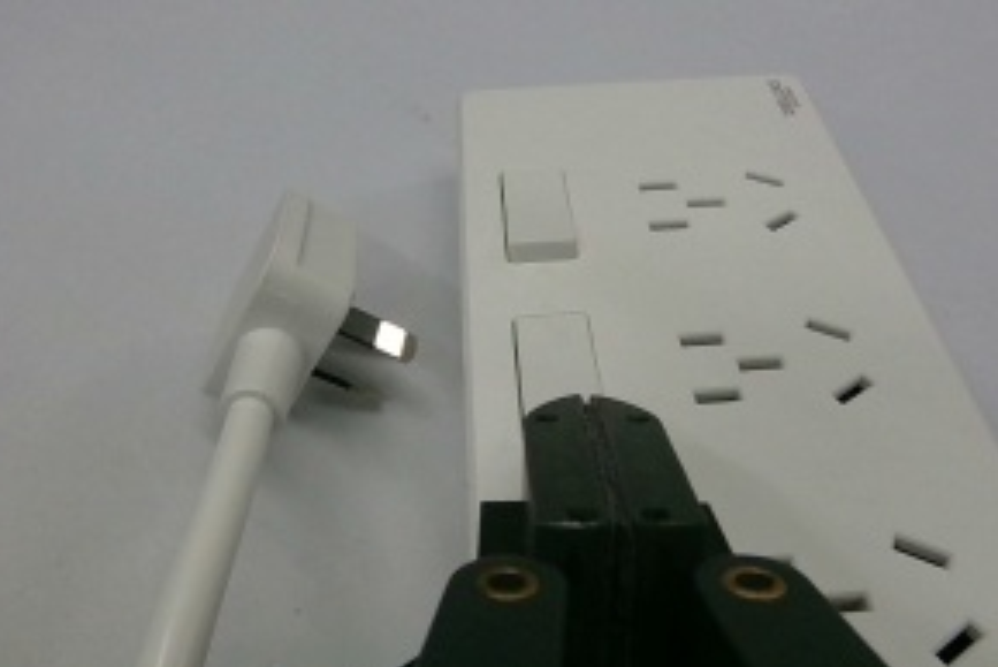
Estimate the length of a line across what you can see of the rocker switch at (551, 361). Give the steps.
Real size ≈ 1.4 cm
Edge pixels: (514, 365), (594, 357)
Apparent size = √((594 − 514)² + (365 − 357)²) = 80 px
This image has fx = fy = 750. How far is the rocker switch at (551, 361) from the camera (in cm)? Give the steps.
Distance = focal length × real size / apparent size = 750 × 1.4 / 80 = 13.1 cm
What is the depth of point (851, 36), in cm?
24.4
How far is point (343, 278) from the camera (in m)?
0.133
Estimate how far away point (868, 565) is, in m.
0.106
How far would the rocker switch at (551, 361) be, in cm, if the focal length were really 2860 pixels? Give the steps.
Distance = focal length × real size / apparent size = 2860 × 1.4 / 80 = 50.0 cm
